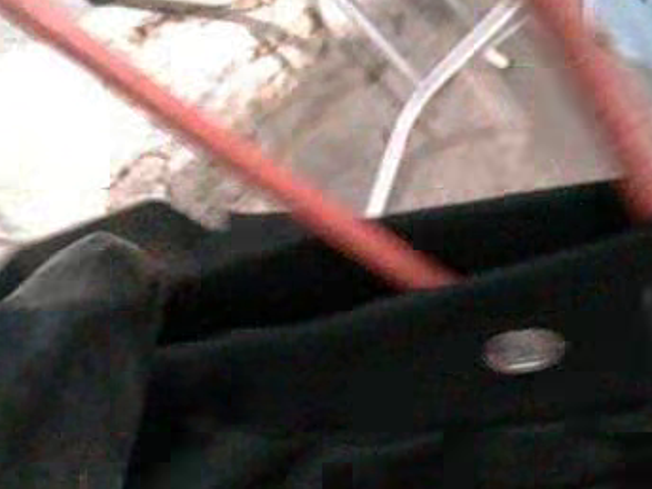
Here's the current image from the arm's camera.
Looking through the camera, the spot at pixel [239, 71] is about 1.09 m away.
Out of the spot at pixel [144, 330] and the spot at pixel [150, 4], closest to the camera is the spot at pixel [144, 330].
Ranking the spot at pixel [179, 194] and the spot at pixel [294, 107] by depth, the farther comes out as the spot at pixel [294, 107].
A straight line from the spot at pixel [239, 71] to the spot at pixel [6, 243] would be 0.41 m long.
